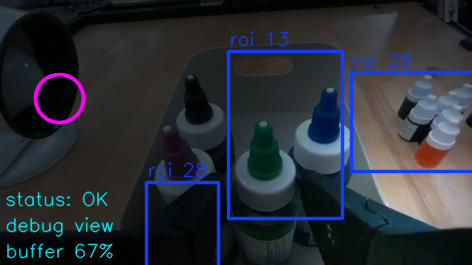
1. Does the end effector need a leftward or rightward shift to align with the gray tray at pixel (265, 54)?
Right
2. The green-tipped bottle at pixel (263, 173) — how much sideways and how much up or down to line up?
0.0 centimeters to the right and 0.7 centimeters up
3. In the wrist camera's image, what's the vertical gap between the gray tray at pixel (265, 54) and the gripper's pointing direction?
5.0 centimeters up
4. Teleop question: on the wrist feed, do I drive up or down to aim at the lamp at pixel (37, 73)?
Up
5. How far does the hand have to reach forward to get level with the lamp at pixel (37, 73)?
12.6 centimeters
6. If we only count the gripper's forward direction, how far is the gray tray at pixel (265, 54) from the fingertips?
14.6 centimeters
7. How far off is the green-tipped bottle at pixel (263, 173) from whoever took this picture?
9.8 centimeters
